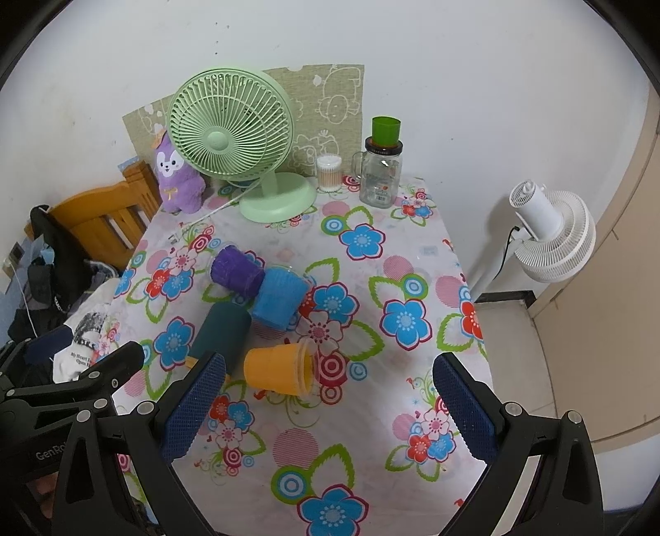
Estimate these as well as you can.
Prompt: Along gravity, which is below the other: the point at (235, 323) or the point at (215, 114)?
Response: The point at (235, 323)

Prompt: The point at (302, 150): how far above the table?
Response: 2.8in

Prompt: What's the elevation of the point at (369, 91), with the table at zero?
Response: 8.7in

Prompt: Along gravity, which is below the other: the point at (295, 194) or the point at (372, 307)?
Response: The point at (372, 307)

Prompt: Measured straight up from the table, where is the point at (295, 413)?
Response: 0.0in

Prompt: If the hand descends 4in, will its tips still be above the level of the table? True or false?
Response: True

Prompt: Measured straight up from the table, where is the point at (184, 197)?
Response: 2.1in

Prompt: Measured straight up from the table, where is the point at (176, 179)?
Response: 4.0in

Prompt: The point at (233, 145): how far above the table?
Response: 7.9in

